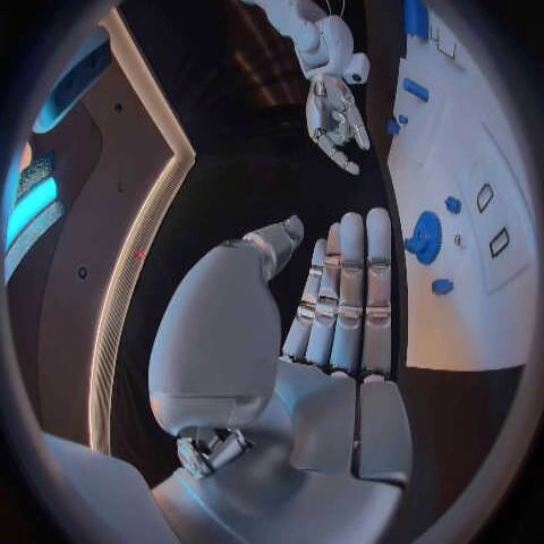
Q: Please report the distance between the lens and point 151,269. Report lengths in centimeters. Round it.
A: It's 95 centimeters away.
